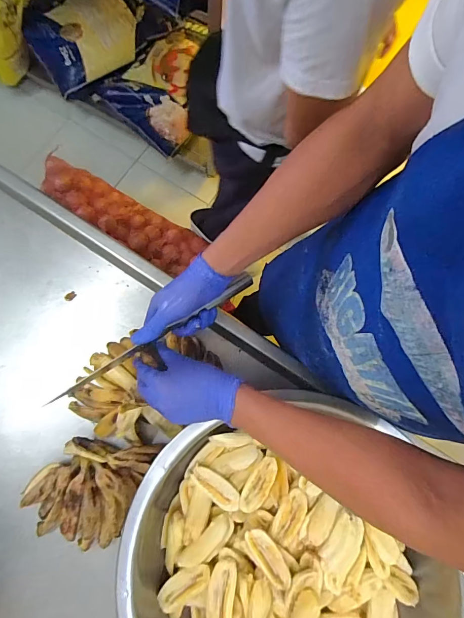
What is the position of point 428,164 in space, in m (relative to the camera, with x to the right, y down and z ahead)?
(0.128, -0.096, 0.240)

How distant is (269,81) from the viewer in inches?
18.71

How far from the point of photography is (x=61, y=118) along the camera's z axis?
1393mm

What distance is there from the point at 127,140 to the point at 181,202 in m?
0.366

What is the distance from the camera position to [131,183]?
1425 mm

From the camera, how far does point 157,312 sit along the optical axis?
47.9cm

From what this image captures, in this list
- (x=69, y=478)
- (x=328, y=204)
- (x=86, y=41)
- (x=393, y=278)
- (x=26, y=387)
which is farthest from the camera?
(x=86, y=41)

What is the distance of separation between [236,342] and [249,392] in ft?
0.656

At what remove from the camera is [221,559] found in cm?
53.4

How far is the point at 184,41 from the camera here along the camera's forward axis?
49.72 inches

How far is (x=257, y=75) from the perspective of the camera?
1.542ft

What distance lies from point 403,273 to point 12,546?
70.4cm

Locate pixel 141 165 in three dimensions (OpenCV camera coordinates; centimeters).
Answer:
(-38.3, -60.2, 145.3)

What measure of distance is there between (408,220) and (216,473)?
46.7 cm

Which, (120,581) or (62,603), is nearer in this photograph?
(120,581)

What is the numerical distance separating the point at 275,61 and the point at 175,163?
1.085m

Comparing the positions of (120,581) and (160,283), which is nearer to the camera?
(120,581)

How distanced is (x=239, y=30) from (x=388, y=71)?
8.07 inches

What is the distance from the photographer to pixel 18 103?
136.0cm

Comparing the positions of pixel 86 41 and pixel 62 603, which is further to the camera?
pixel 86 41

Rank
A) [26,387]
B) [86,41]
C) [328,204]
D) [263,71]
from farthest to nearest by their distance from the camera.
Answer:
[86,41] → [26,387] → [263,71] → [328,204]

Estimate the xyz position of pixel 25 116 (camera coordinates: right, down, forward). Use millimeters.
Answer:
(-836, -781, 1365)

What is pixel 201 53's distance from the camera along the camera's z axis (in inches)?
23.27
